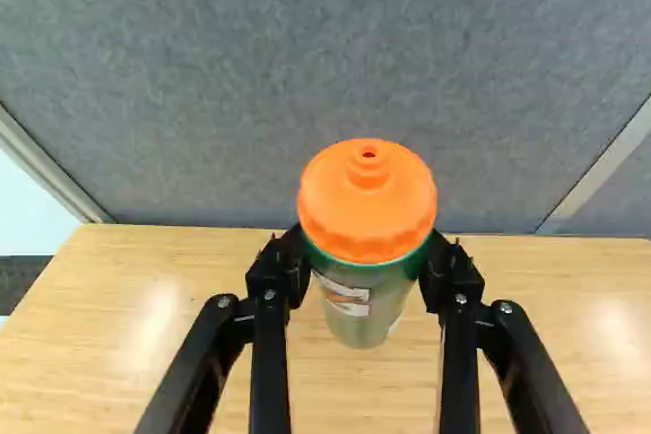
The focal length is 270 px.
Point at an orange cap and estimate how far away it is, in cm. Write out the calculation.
Pixel: (367, 193)
Opposite edges: (297, 200), (435, 200)
Size in the image = 435 − 297 = 138 px
Real size ≈ 6.4 cm
Depth = focal length × real size / size in the image = 270 × 6.4 / 138 = 12.5 cm
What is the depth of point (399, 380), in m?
0.343
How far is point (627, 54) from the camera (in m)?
0.284
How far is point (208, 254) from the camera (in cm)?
45.2
